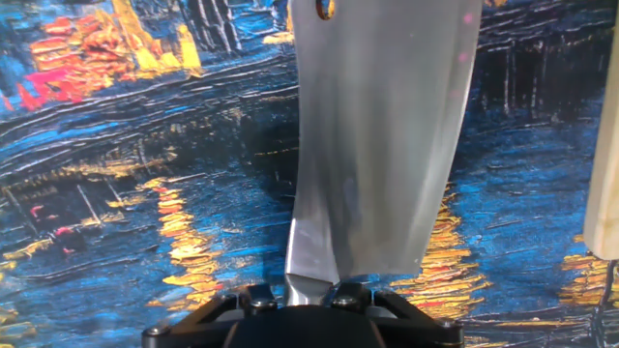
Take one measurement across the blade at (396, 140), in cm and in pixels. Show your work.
Physical size ≈ 8.0 cm
Endpoints: (301, 139), (456, 142)
Apparent size = √((456 − 301)² + (142 − 139)²) = 155 px
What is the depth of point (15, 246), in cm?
23.5
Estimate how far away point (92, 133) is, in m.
0.209
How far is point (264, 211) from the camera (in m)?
0.239
